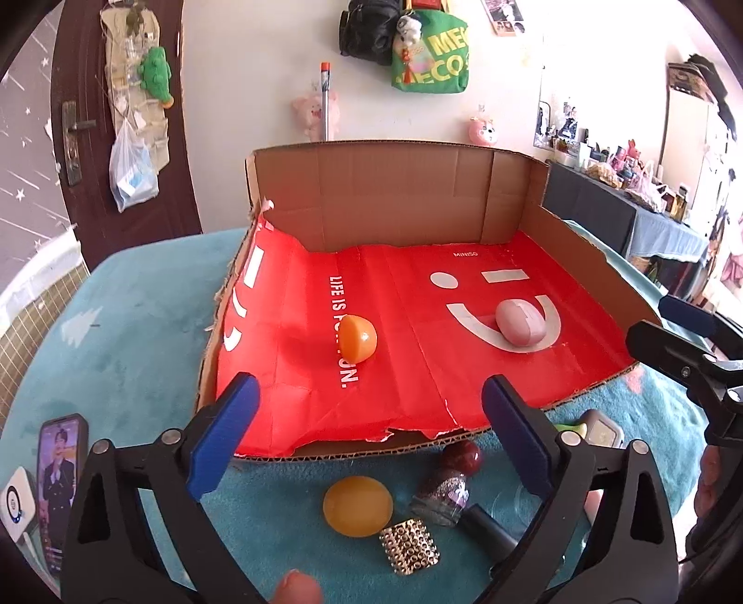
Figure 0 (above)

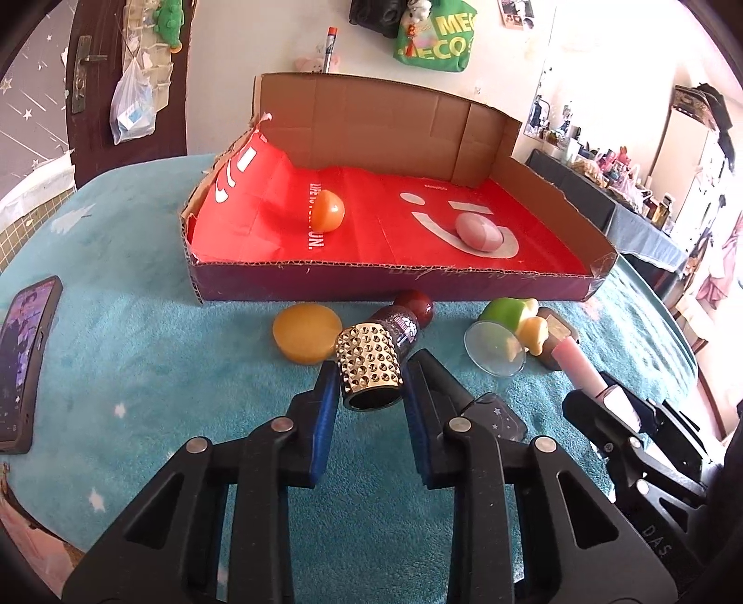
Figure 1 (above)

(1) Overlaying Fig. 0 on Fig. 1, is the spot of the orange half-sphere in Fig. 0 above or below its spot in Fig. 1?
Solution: below
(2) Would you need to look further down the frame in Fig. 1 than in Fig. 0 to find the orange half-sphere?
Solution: no
